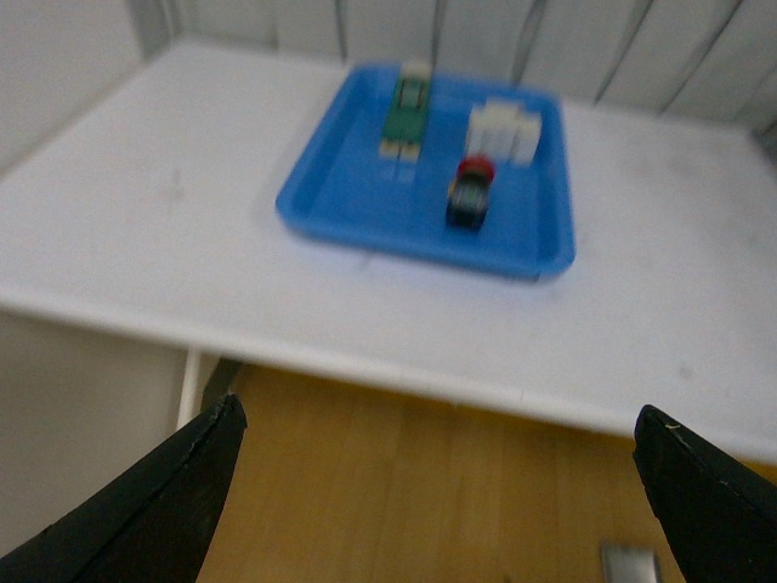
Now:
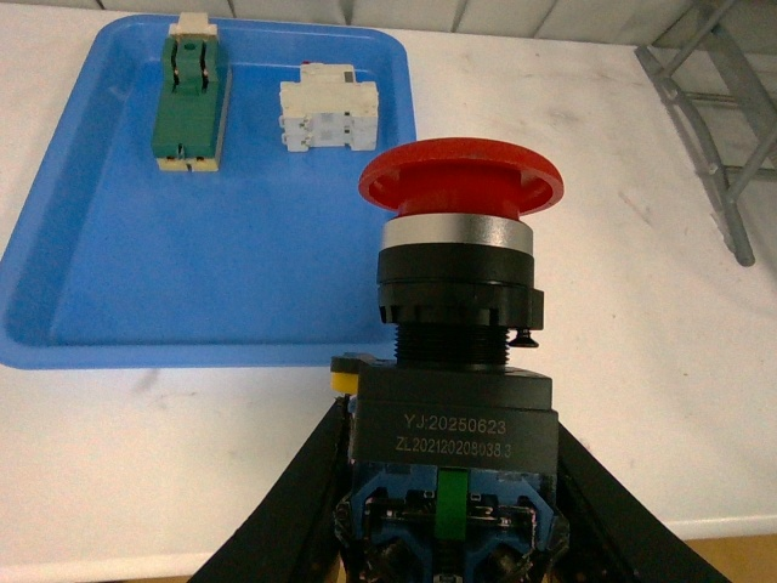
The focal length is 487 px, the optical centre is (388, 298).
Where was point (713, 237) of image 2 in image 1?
out of view
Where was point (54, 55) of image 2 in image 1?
[314, 85]
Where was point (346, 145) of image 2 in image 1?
[510, 159]
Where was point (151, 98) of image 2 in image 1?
[374, 115]
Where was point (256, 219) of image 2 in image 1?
[442, 191]
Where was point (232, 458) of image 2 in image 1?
[416, 320]
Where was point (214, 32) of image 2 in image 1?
[430, 75]
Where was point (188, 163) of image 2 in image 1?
[400, 150]
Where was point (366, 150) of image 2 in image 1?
[524, 163]
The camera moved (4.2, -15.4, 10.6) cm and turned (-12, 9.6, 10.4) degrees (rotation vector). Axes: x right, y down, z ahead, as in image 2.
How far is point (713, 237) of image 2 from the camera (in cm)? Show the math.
Same point in image 1: out of view, so can't triangulate
Depth by eye: about 40.5 cm
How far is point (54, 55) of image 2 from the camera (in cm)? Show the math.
Same point in image 1: (314, 85)
Lens distortion: small
With the camera's turn undone = (314, 85) rotated by (12, -9.6, -10.4) degrees = (157, -37)
Disparity in x = 157 - 54 = 103 px
Pixels from centre = 157 - 388 = -231 px
Depth = (focal length * move right - pixels from centre * move ahead) / disparity = (487 * 4.2 - (-231) * 10.6) / 103 = (2045.4 - (-2448.6)) / 103 = 4494 / 103 = 43.6 cm
